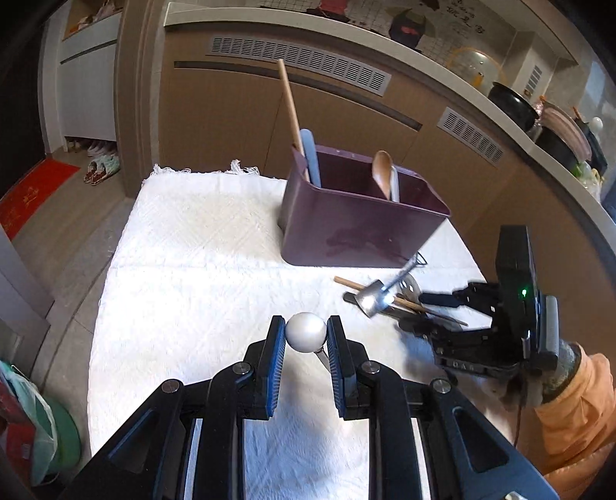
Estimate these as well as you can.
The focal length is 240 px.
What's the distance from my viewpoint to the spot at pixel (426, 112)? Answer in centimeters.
approx. 55.9 cm
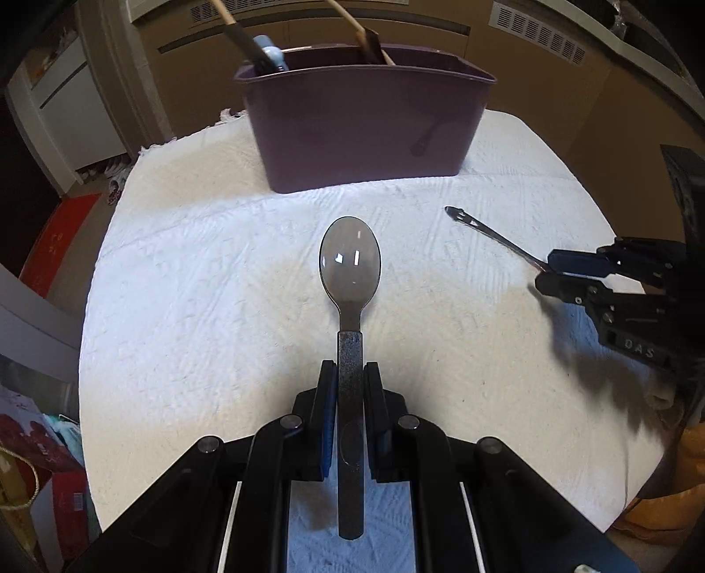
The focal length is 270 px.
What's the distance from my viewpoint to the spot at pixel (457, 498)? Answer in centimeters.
approx. 4.7 cm
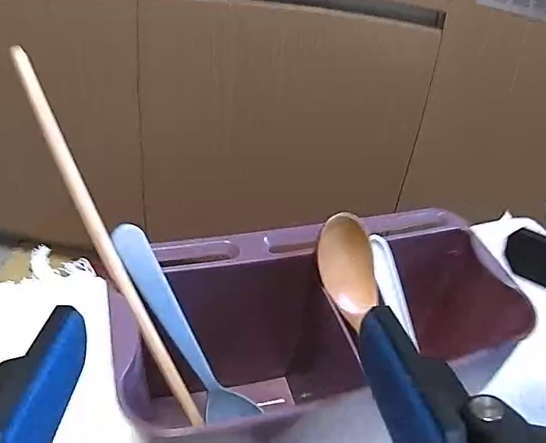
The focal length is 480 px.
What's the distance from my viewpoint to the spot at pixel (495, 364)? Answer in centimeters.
approx. 20.2 cm
